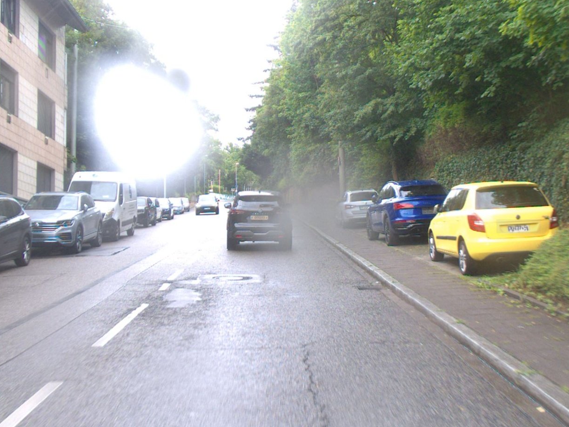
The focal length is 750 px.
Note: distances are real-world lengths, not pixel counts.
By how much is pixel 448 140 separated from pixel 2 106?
49.4 ft

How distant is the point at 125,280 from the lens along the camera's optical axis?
44.2ft

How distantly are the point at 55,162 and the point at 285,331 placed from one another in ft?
80.7

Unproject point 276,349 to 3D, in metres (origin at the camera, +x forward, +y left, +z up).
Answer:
(7.40, 0.08, -1.26)

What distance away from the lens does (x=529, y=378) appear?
5932 mm

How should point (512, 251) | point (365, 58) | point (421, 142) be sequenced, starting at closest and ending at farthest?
point (512, 251) < point (421, 142) < point (365, 58)

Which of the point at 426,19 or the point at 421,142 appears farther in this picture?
the point at 421,142

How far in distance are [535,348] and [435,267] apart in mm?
7384

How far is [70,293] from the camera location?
11953 mm

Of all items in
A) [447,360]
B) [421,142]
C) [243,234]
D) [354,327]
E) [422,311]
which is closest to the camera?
[447,360]

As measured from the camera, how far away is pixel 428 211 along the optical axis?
757 inches

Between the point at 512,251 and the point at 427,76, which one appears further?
the point at 427,76

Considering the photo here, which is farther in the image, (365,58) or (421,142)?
(365,58)

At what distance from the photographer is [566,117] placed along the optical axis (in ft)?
57.1

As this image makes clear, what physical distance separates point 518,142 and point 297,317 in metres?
12.4

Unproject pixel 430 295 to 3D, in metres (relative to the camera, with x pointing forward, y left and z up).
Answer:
(10.46, -2.02, -1.08)

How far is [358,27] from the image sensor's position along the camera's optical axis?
31.8 metres

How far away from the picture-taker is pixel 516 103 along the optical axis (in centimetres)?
1946

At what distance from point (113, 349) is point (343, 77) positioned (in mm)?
25828

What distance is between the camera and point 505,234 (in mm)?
12315

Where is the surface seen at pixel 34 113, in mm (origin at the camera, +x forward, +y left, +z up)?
(28223, 9417, 3592)

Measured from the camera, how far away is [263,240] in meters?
20.0

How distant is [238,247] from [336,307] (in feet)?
32.7
